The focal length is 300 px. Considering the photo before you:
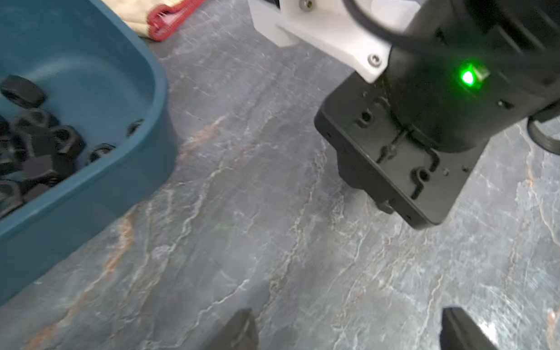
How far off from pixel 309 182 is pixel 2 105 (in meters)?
0.223

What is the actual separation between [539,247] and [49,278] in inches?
12.80

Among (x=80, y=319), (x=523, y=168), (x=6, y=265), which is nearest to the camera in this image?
(x=6, y=265)

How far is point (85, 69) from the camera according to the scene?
0.273 meters

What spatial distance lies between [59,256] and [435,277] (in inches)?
8.91

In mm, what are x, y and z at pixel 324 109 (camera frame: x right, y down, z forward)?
(18, -24, 114)

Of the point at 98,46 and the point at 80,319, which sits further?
the point at 98,46

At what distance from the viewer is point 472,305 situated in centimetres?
18.9

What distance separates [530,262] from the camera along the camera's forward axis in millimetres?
198

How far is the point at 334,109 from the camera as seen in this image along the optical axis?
113mm

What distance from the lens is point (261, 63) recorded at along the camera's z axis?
28.4 centimetres

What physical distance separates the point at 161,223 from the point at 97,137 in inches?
3.15

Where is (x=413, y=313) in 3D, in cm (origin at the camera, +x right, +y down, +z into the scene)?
(8.7, 8.4, 19.0)

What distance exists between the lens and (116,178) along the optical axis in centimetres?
18.3

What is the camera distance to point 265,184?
0.764 ft

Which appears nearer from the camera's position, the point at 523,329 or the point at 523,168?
the point at 523,329

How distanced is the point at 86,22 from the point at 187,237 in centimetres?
16.5

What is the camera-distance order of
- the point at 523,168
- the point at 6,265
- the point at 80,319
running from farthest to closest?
the point at 523,168 → the point at 80,319 → the point at 6,265

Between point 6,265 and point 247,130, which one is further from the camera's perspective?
point 247,130

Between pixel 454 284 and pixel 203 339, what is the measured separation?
0.527ft

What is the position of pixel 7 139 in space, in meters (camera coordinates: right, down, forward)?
(-0.169, -0.023, 0.237)

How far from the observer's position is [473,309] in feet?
0.617

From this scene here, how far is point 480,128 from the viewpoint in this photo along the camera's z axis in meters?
0.090
